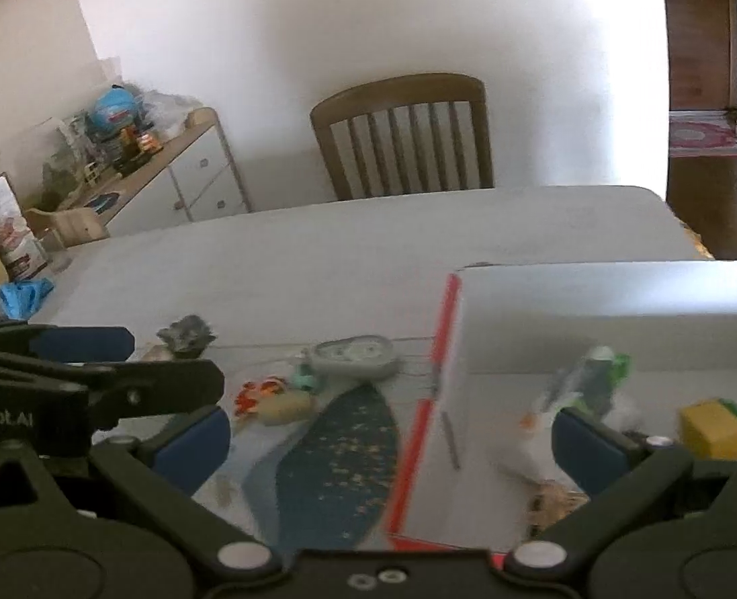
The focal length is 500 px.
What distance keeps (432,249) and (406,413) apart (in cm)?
22.2

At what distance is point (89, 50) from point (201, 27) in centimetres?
36.9

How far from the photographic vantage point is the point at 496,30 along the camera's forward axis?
39.77 inches

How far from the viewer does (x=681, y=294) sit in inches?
11.66

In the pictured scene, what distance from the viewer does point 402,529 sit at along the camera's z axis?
0.213 meters

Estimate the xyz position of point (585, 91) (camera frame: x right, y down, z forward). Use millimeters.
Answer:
(516, -503, 1054)

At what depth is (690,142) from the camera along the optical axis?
196.0cm

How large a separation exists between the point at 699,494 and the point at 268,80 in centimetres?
128.5

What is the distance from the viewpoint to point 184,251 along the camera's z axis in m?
0.696

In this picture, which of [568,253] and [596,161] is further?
[596,161]

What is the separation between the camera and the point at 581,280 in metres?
0.311

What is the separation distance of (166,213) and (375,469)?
0.891 metres

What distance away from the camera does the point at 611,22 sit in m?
0.930

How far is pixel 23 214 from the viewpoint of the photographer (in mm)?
761

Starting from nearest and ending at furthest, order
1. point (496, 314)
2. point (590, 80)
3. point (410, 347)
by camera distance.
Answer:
1. point (496, 314)
2. point (410, 347)
3. point (590, 80)

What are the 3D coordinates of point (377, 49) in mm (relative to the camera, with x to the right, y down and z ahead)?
(14, -589, 1082)

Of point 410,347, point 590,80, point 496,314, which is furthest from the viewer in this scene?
point 590,80

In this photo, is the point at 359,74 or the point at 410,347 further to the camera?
the point at 359,74

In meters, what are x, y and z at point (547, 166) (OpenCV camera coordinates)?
(0.456, -0.344, 1.203)

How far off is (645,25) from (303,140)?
914 millimetres

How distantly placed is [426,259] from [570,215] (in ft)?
0.568

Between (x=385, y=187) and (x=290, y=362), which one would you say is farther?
(x=385, y=187)

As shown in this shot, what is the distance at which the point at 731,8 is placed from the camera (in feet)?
5.759
